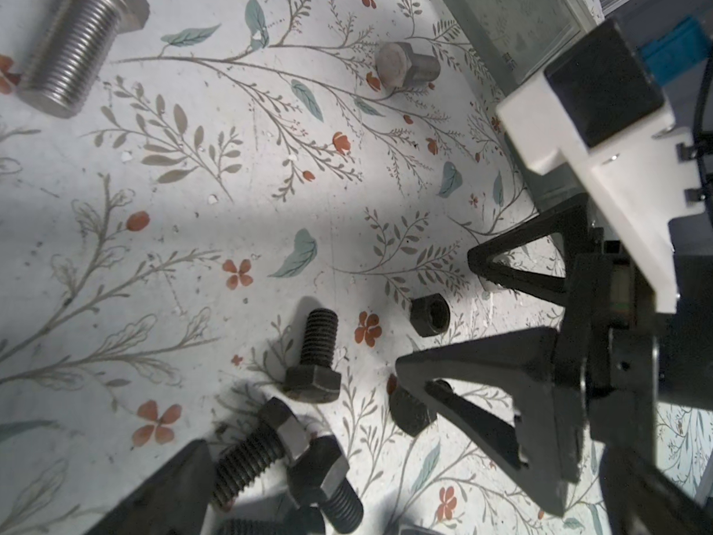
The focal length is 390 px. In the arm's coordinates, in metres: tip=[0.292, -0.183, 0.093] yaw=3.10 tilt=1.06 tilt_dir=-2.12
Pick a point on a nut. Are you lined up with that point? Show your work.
Nut: pixel (429, 314)
Going straight down, the gripper lands at: (289, 449)
Offset right in the picture ~ 0.082 m
Offset up in the picture ~ 0.057 m
Picture right, in the arm's axes = (cos(yaw), sin(yaw)) = (cos(3.10), sin(3.10)) = (-0.999, 0.042)
Picture up, in the arm's axes = (-sin(yaw), cos(yaw)) = (-0.042, -0.999)
Move = offset right * picture right + offset up * picture up = 0.082 * (-0.999, 0.042) + 0.057 * (-0.042, -0.999) = (-0.084, -0.053) m
Target = tip + move = (0.292, -0.183) + (-0.084, -0.053) = (0.208, -0.236) m
Length of the move = sqrt((-0.084)**2 + (-0.053)**2) = 0.099 m
Lined up (within 0.02 m)? 0.099 >= 0.02, so no
